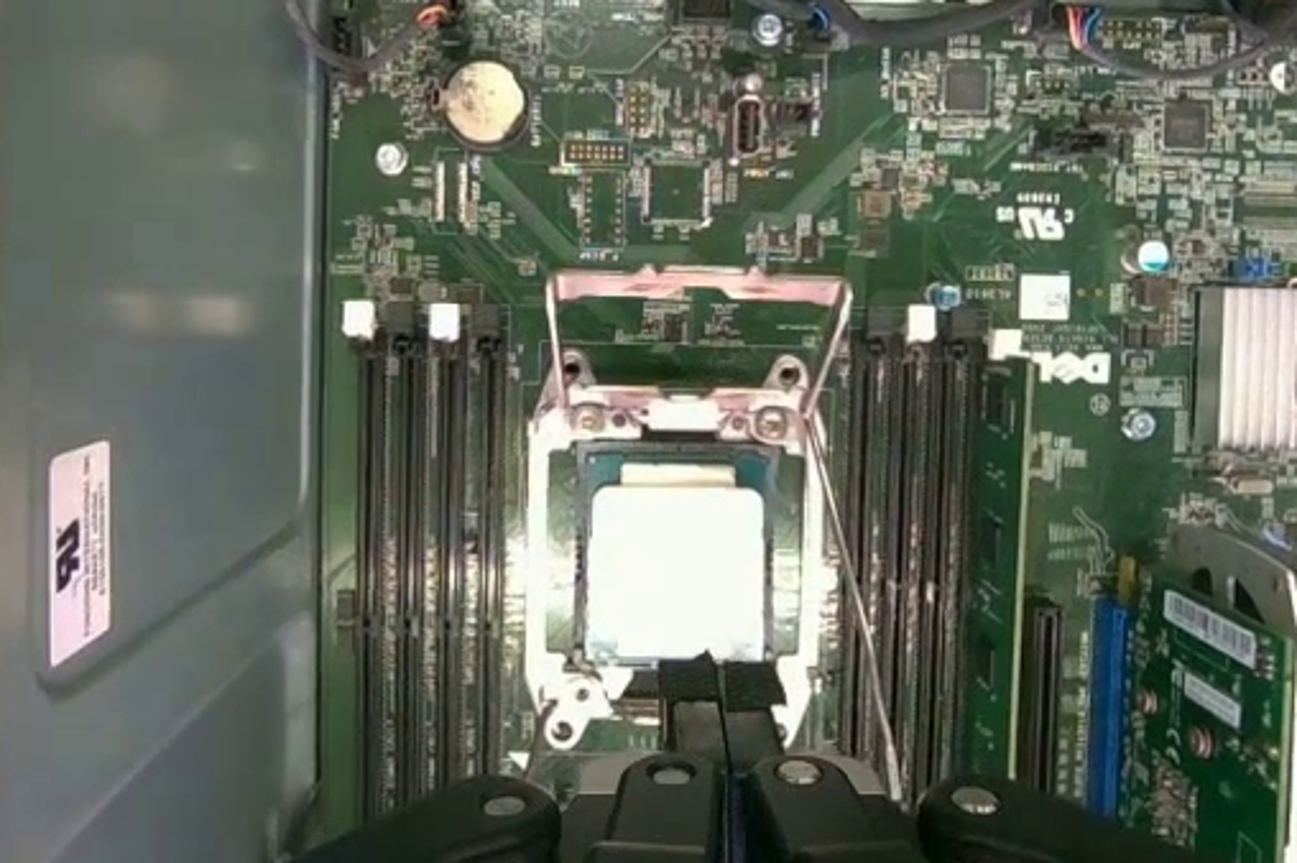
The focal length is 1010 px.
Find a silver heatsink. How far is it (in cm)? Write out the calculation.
Location: (1290, 356)
Edge pixels: (1290, 289), (1290, 450)
Size in pixels = 450 - 289 = 161 px
True size ≈ 4.2 cm
Depth = focal length · true size / size in pixels = 1010 · 4.2 / 161 = 26.3 cm
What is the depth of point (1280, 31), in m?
0.253
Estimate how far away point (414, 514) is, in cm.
25.9
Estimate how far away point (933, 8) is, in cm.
26.2
